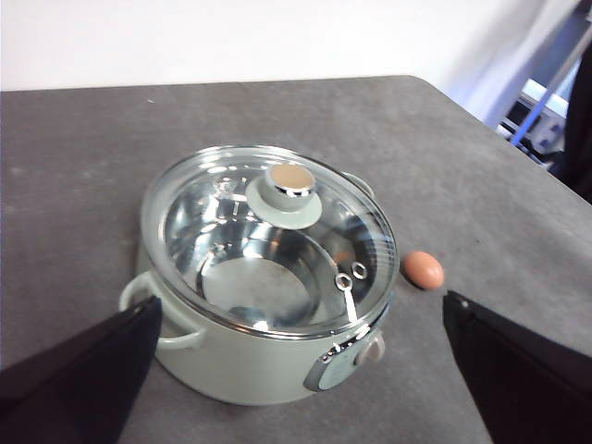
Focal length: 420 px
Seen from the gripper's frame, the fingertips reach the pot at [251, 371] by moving 1.6 in left, 6.3 in down and 6.3 in forward.
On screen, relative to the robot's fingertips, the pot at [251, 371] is lower.
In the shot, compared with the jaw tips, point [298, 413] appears lower.
